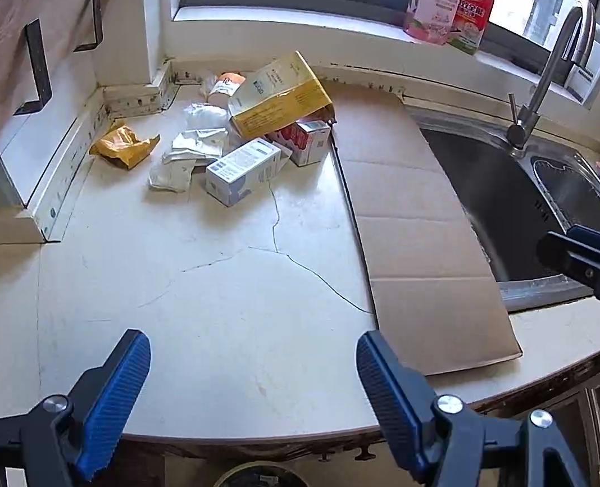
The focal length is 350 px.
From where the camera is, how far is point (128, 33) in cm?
38.4

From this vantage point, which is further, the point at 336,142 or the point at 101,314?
the point at 336,142

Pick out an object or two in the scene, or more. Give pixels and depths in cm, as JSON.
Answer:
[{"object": "large yellow carton", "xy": [281, 95], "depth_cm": 39.6}, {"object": "small red-and-white box", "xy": [303, 140], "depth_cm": 40.6}, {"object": "crumpled yellow packet", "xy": [123, 144], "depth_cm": 39.0}, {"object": "cracked white stone table", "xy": [208, 291], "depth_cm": 30.2}, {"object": "white-and-grey carton", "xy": [242, 171], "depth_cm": 35.6}]

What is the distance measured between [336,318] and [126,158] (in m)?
0.298

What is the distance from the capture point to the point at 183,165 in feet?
1.177

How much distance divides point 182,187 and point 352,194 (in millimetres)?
198

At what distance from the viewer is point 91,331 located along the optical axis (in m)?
0.254

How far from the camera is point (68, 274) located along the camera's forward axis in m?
0.281

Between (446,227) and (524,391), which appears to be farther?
(446,227)

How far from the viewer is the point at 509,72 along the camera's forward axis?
630mm

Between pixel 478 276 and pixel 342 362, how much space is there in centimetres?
20.1

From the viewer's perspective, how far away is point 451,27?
1.960ft

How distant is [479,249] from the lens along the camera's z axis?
1.295ft

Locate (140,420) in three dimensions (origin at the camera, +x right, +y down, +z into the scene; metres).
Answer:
(-0.118, 0.137, 0.220)

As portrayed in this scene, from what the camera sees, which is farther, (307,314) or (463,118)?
(463,118)

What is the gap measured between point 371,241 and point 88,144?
390mm

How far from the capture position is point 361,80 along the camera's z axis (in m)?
0.609

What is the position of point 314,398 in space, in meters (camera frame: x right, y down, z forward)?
(0.015, 0.124, 0.260)
